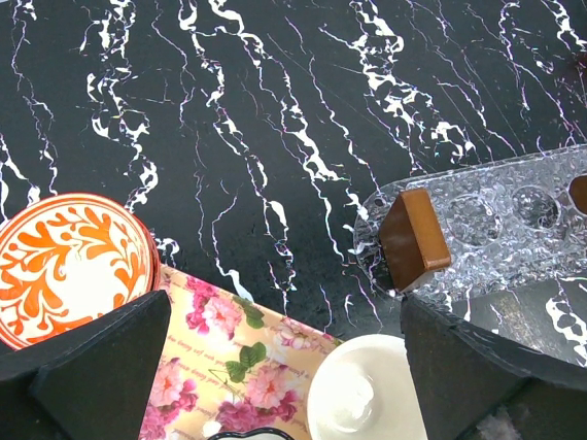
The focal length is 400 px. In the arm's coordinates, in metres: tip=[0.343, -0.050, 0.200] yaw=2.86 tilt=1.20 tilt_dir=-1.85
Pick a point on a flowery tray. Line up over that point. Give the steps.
Flowery tray: pixel (239, 365)
Going straight down, the gripper lands at: (284, 350)
Error right in the picture ≈ -0.036 m
Error up in the picture ≈ -0.012 m
Picture right, in the arm's axes = (cos(yaw), sin(yaw)) = (cos(2.86), sin(2.86)) = (-0.961, 0.278)
Picture up, in the arm's axes = (-sin(yaw), cos(yaw)) = (-0.278, -0.961)
Move = error right × picture right + error up × picture up = -0.036 × (-0.961, 0.278) + (-0.012) × (-0.278, -0.961) = (0.038, 0.002) m
New position = tip + move = (0.343, -0.050) + (0.038, 0.002) = (0.381, -0.048) m
Distance to move = √(0.038² + 0.002²) = 0.038 m
Already lined up (within 0.02 m)? 0.038 ≥ 0.02, so no
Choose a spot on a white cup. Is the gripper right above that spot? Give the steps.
White cup: pixel (367, 430)
Going straight down, the gripper lands at: (284, 350)
Error right in the picture ≈ 0.054 m
Error up in the picture ≈ -0.054 m
Picture right, in the arm's axes = (cos(yaw), sin(yaw)) = (cos(2.86), sin(2.86)) = (-0.961, 0.278)
Picture up, in the arm's axes = (-sin(yaw), cos(yaw)) = (-0.278, -0.961)
Move = error right × picture right + error up × picture up = 0.054 × (-0.961, 0.278) + (-0.054) × (-0.278, -0.961) = (-0.037, 0.067) m
New position = tip + move = (0.343, -0.050) + (-0.037, 0.067) = (0.306, 0.017) m
Distance to move = √((-0.037)² + 0.067²) = 0.077 m
Lined up (within 0.02 m)? 0.077 ≥ 0.02, so no
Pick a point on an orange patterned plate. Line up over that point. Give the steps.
Orange patterned plate: pixel (70, 260)
Going straight down, the gripper lands at: (284, 350)
Error right in the picture ≈ -0.169 m
Error up in the picture ≈ 0.063 m
Picture right, in the arm's axes = (cos(yaw), sin(yaw)) = (cos(2.86), sin(2.86)) = (-0.961, 0.278)
Picture up, in the arm's axes = (-sin(yaw), cos(yaw)) = (-0.278, -0.961)
Move = error right × picture right + error up × picture up = -0.169 × (-0.961, 0.278) + 0.063 × (-0.278, -0.961) = (0.145, -0.108) m
New position = tip + move = (0.343, -0.050) + (0.145, -0.108) = (0.488, -0.158) m
Distance to move = √(0.145² + (-0.108)²) = 0.181 m
Already lined up (within 0.02 m)? 0.181 ≥ 0.02, so no
